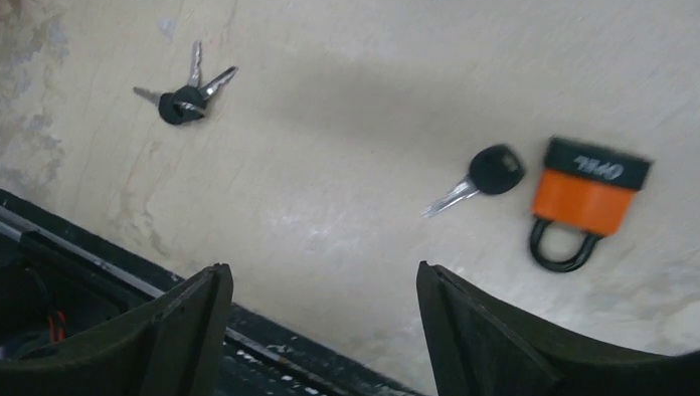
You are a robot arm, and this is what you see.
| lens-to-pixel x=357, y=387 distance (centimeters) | 30.7 |
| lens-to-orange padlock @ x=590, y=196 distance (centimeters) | 22.1 |
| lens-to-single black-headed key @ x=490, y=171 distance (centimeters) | 24.9 |
